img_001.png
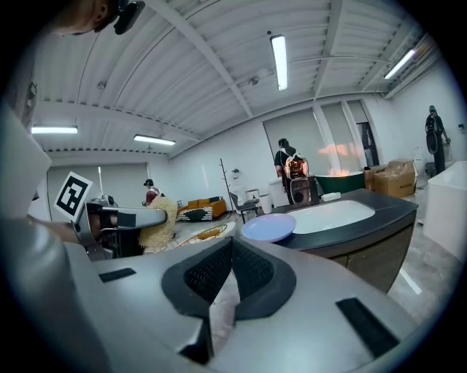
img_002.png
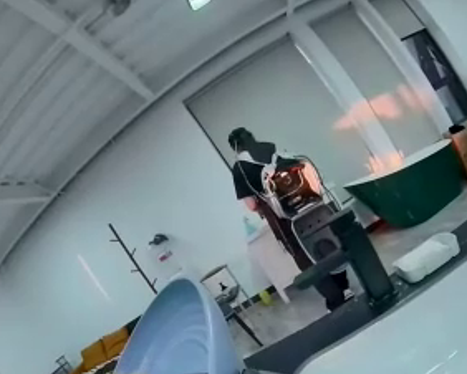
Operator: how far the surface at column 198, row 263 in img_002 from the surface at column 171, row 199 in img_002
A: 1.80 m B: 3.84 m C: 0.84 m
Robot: C
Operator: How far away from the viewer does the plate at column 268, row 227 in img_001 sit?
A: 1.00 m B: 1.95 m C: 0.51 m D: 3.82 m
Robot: C
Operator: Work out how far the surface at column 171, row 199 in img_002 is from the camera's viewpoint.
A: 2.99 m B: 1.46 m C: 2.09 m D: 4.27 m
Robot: A
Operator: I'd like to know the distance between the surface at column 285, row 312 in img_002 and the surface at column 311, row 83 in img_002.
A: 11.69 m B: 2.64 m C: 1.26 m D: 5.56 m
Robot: B
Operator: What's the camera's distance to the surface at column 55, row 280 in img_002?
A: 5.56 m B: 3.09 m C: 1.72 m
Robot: B
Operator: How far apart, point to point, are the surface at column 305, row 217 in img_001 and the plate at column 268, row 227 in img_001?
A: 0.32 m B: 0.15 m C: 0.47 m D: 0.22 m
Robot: D
